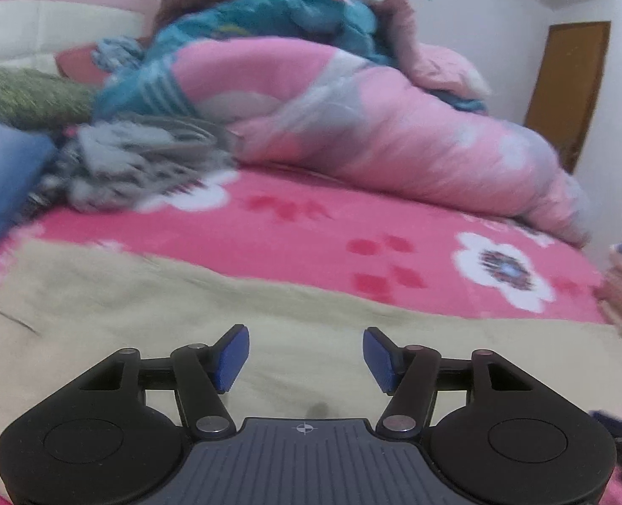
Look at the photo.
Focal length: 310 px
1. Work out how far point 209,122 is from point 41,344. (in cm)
It's about 46.4 centimeters.
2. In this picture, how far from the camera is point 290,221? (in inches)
Somewhere near 17.4 inches.
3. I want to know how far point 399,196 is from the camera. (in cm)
It's 64.1 centimeters away.
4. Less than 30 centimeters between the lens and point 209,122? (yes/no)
No
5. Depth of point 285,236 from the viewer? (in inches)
Close to 15.9 inches.
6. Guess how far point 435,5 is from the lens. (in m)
About 1.788 meters.
